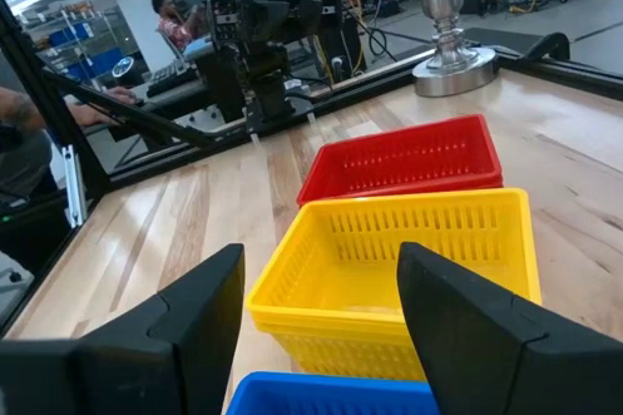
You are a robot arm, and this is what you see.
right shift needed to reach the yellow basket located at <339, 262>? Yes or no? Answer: yes
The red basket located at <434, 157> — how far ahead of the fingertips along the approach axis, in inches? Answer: 11.0 inches
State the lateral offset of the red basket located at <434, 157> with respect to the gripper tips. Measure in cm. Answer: right 13.7 centimeters
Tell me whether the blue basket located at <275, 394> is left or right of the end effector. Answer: left
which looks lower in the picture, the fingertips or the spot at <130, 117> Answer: the fingertips
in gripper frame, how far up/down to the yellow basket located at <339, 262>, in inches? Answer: down 4.6 inches
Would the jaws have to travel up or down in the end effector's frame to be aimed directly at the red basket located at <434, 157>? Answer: down
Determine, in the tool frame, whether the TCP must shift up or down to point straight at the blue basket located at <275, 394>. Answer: down
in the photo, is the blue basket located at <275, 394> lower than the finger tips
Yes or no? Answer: yes
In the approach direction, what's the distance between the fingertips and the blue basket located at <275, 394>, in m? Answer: 0.047 meters
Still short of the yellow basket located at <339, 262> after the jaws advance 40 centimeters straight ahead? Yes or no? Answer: no
